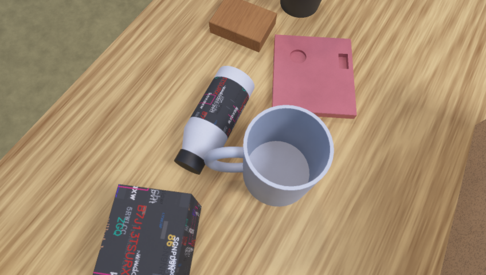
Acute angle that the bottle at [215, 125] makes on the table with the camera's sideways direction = 65 degrees
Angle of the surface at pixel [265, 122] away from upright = 0 degrees
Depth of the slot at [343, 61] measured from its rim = 0.3 inches
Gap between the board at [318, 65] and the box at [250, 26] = 0.3 inches
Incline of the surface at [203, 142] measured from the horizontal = 33 degrees
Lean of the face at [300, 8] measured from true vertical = 7 degrees
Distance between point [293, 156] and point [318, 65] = 4.8 inches
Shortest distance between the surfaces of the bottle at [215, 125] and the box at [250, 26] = 2.4 inches
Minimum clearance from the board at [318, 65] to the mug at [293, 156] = 1.3 inches
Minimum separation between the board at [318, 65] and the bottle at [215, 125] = 0.9 inches
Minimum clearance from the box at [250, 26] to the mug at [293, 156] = 4.7 inches
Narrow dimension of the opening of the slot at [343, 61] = 0.5 inches
